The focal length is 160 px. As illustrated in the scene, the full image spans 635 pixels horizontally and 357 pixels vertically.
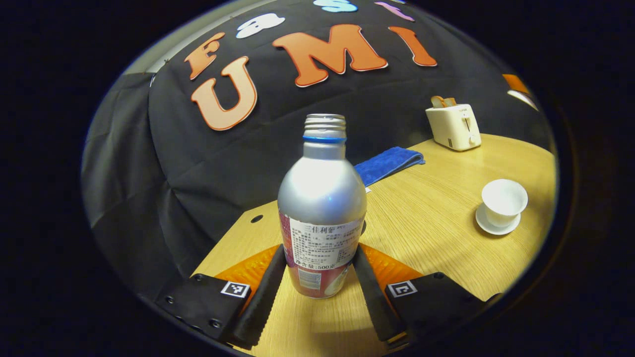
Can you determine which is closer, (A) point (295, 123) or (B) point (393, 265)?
(B) point (393, 265)

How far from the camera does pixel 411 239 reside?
184 mm

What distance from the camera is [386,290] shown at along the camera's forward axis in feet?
0.207

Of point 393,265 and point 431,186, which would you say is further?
point 431,186

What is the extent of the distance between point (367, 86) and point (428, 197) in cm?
45.3

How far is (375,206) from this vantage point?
30.3cm

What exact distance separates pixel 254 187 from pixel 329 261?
562 mm

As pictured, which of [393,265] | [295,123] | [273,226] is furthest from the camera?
[295,123]

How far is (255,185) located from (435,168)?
617 mm

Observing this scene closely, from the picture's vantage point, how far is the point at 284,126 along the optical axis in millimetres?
496

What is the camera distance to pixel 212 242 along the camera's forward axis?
25.10 inches

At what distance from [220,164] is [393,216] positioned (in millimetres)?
615

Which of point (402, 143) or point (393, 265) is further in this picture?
point (402, 143)

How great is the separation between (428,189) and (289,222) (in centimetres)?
30.8

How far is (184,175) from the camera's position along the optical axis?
0.538 m

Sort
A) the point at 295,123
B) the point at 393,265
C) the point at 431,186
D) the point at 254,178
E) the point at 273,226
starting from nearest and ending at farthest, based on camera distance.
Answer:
the point at 393,265 < the point at 431,186 < the point at 273,226 < the point at 295,123 < the point at 254,178

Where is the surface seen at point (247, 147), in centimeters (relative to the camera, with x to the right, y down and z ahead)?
(-25.2, -14.1, 52.3)

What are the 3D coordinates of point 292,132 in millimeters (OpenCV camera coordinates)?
(-81, -188, 506)

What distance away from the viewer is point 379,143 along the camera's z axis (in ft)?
1.758

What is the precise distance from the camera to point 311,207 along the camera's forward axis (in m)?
0.085

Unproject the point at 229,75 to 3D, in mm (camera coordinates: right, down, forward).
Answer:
(-329, -453, 395)

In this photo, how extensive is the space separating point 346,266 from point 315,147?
0.349ft

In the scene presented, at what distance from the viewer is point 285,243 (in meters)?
0.110
